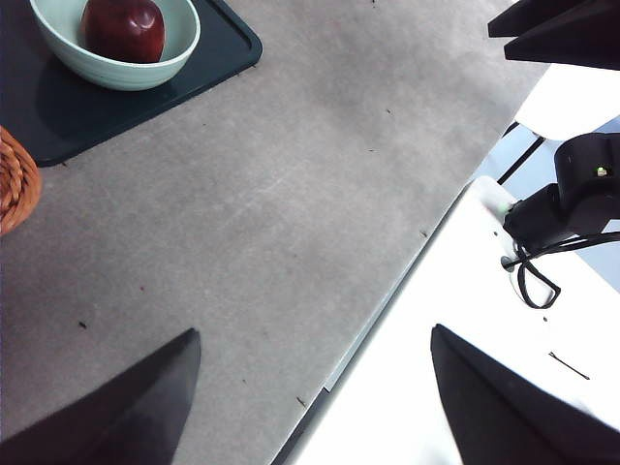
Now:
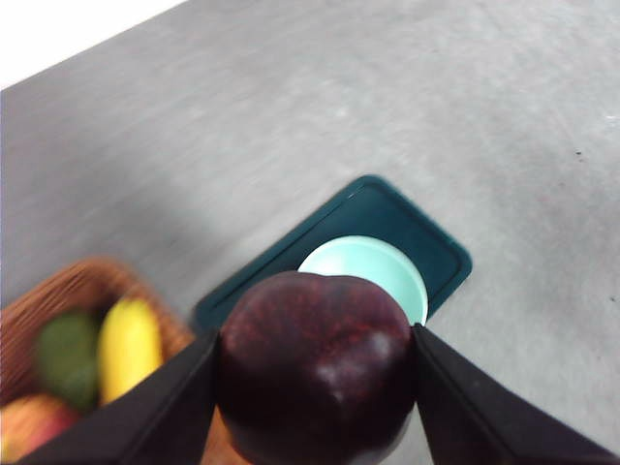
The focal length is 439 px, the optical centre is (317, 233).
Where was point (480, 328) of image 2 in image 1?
[265, 106]
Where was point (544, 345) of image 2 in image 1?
[324, 131]
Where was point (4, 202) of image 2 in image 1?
out of view
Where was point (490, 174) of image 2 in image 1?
out of view
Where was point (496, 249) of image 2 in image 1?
[289, 49]
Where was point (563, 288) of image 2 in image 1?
[346, 93]
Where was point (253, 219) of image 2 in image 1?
out of view
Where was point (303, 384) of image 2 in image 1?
moved
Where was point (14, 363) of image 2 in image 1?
out of view
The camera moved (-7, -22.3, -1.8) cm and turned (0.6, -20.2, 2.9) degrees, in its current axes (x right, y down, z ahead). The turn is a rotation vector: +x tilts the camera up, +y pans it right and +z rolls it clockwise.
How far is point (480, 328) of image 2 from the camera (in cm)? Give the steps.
Match in image 1: (265, 106)
Lens distortion: small
Without the rotation = (265, 106) rotated by (-0.6, 20.2, -2.9) degrees = (415, 108)
Disparity in y = 108 − 328 = -220 px
Pixels from centre = 108 − 233 = -125 px
Depth = (focal length × move down − pixels from centre × move ahead) / disparity = (439 × (-22.3) − (-125) × (-1.8)) / (-220) = (-9789.7 − 225) / (-220) = -10014.7 / (-220) = 45.5 cm
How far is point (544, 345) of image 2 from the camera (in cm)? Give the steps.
Match in image 1: (324, 131)
Lens distortion: small
Without the rotation = (324, 131) rotated by (-0.6, 20.2, -2.9) degrees = (481, 125)
Disparity in y = 125 − 345 = -220 px
Pixels from centre = 125 − 233 = -108 px
Depth = (focal length × move down − pixels from centre × move ahead) / disparity = (439 × (-22.3) − (-108) × (-1.8)) / (-220) = (-9789.7 − 194.4) / (-220) = -9984.1 / (-220) = 45.4 cm
